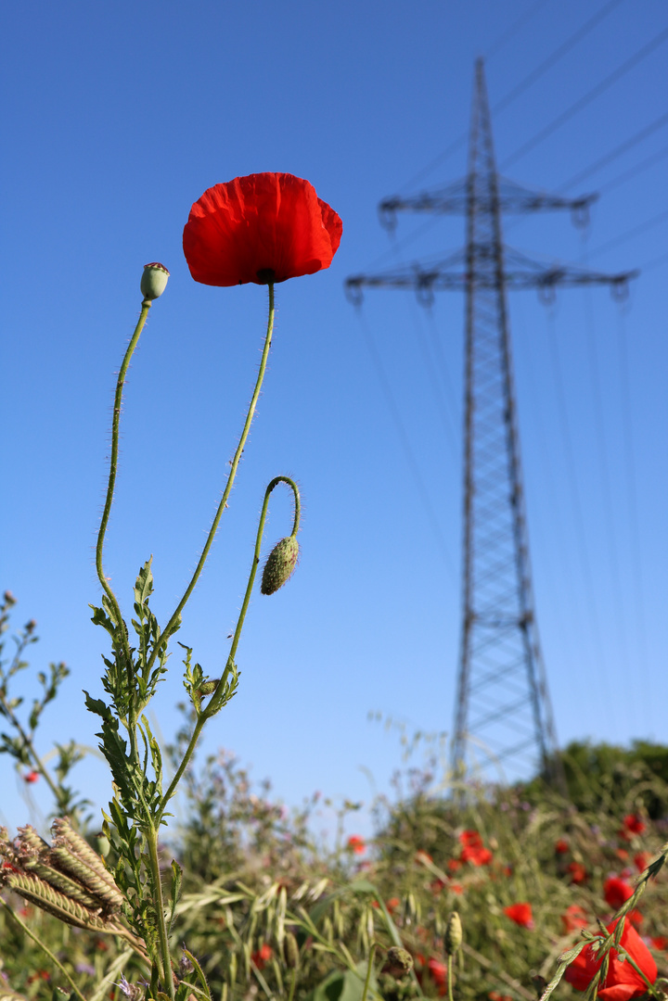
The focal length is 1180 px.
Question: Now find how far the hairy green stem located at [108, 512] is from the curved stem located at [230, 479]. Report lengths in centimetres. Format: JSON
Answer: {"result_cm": 5.1}

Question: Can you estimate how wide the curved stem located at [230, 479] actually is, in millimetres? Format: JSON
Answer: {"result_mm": 3}

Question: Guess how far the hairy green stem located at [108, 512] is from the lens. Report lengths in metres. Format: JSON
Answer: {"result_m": 0.476}

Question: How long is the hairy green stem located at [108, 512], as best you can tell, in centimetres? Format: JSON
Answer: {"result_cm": 18.4}

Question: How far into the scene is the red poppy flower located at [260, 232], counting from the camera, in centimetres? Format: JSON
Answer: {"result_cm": 54.4}

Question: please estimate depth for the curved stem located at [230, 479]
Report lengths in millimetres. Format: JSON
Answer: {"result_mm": 482}

